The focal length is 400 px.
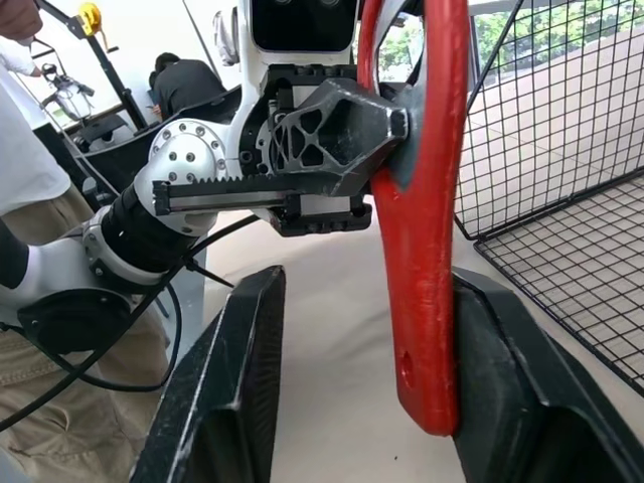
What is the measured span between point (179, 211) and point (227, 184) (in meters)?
0.020

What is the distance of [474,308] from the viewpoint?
7.1 cm

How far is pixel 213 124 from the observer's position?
0.230 metres

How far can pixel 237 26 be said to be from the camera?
158mm

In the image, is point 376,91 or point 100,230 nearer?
point 376,91

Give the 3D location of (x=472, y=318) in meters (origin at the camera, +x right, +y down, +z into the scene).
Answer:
(0.028, 0.014, 0.071)

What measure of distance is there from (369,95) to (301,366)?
0.743 feet

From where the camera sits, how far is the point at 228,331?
0.069 m

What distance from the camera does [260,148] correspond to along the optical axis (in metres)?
0.164

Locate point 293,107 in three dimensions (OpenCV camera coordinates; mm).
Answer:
(-9, -50, 148)

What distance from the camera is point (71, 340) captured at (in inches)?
10.88

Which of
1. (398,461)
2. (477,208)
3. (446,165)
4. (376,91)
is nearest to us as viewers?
(446,165)

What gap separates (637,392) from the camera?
0.621 ft

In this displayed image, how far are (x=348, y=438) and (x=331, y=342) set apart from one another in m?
0.072

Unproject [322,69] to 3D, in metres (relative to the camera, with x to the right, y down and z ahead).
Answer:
(0.003, -0.068, 0.157)

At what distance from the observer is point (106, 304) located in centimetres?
27.8

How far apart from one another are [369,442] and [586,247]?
0.201m

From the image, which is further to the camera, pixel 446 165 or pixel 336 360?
pixel 336 360

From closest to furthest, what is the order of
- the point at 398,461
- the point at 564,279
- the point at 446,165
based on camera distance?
the point at 446,165 → the point at 398,461 → the point at 564,279

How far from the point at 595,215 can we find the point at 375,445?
0.767ft

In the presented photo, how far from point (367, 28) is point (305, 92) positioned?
0.231 ft

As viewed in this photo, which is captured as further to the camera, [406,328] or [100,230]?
[100,230]

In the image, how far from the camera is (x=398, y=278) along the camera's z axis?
0.243 feet
